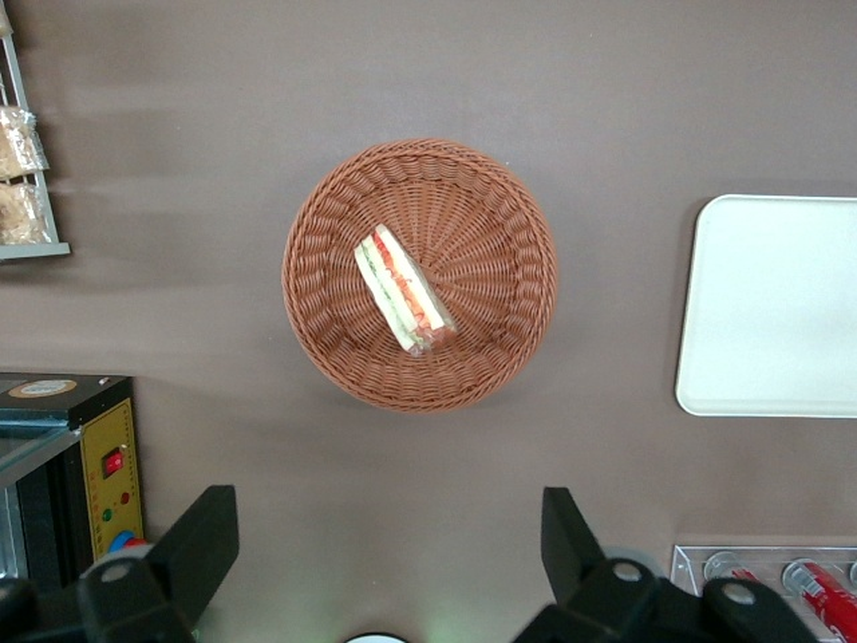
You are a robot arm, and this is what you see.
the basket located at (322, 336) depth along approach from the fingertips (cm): 42.6
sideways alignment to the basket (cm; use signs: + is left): 11.0
